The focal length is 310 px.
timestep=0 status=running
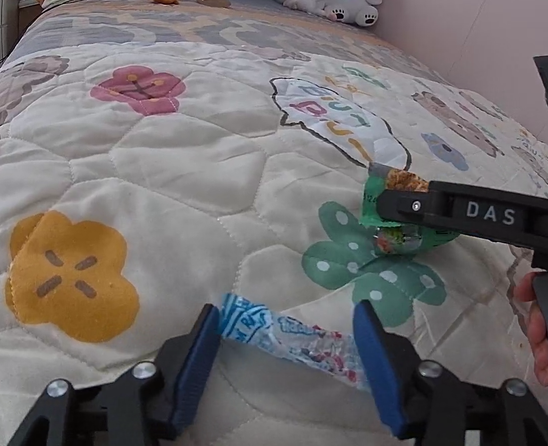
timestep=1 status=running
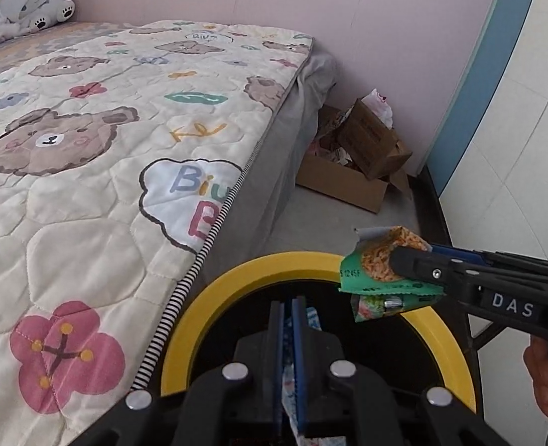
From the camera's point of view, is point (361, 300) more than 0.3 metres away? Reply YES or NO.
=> NO
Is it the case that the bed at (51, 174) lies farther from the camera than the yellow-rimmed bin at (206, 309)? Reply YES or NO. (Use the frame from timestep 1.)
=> YES
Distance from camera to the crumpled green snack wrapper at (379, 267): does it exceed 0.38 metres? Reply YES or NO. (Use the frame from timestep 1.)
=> NO
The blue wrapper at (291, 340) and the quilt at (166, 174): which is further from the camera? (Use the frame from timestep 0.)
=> It's the quilt.
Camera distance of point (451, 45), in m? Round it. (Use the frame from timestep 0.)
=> Around 1.29 metres.
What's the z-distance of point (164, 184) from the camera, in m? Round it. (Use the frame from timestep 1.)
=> I'd say 0.30 metres.
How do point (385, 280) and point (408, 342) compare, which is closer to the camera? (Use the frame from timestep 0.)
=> Point (408, 342) is closer.
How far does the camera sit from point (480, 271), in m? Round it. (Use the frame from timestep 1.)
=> Roughly 0.13 metres from the viewpoint.
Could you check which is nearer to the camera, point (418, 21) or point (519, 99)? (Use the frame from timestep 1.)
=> Closer: point (519, 99)
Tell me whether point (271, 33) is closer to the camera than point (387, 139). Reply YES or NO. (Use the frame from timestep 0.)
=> NO
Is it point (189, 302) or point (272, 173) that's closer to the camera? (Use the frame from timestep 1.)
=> Going with point (189, 302).
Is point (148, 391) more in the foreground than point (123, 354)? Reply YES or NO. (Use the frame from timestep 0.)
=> YES
